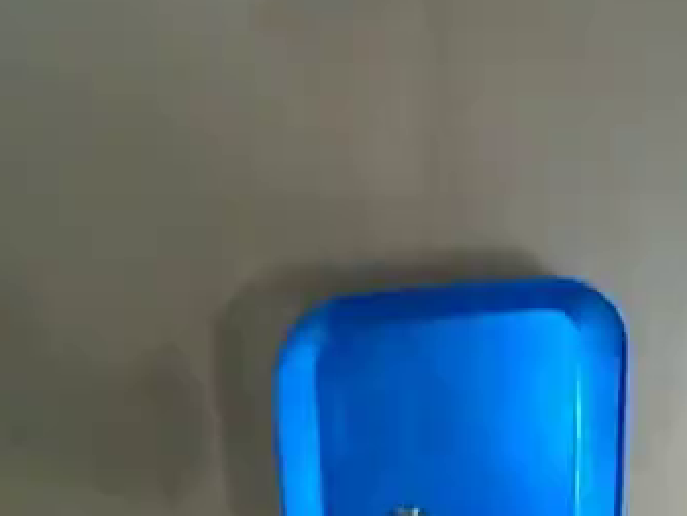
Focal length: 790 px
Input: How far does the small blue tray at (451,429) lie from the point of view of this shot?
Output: 191 mm
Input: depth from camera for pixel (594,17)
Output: 194 mm
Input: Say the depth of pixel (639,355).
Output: 210 mm
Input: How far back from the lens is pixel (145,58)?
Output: 181 mm
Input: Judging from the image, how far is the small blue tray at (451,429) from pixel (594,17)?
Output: 107 mm
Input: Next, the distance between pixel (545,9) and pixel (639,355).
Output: 95 mm
